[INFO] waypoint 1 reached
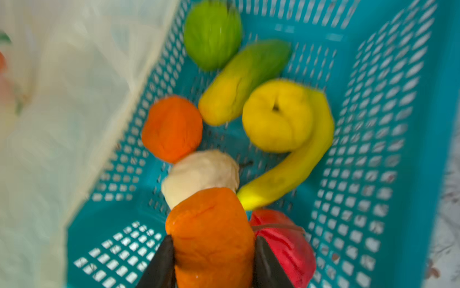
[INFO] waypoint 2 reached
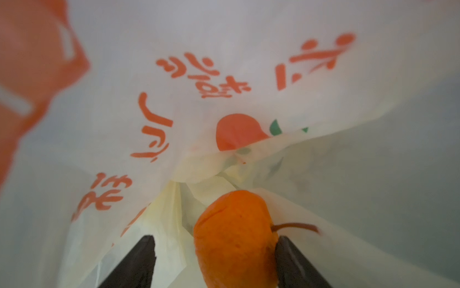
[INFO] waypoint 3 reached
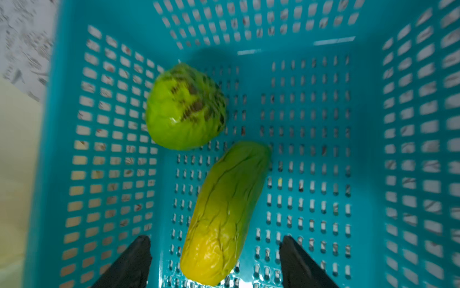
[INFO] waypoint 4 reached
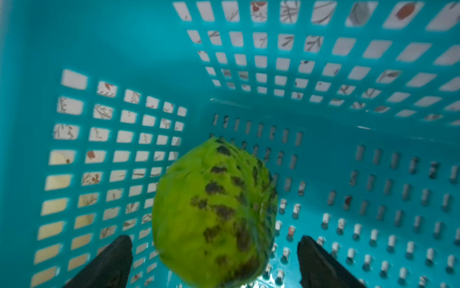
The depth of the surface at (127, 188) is 107 mm.
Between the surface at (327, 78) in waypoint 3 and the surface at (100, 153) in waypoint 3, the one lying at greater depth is the surface at (327, 78) in waypoint 3.
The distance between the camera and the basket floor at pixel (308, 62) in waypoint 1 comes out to 242 mm.
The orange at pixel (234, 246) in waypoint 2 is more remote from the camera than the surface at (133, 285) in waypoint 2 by 29 mm.
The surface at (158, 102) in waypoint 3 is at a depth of 135 mm.
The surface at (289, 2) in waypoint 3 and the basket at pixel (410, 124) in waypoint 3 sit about 117 mm from each other.
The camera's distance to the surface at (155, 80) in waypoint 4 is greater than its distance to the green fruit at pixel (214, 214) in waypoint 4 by 31 mm.
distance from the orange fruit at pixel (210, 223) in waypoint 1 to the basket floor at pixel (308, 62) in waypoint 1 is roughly 232 mm
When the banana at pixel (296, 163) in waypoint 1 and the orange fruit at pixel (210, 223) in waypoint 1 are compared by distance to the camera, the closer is the orange fruit.
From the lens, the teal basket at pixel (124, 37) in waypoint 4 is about 81 mm away.
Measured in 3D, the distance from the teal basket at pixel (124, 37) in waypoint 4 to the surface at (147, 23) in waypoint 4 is 12 mm.
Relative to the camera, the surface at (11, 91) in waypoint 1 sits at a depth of 183 mm.
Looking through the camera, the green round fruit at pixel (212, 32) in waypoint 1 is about 191 mm away.
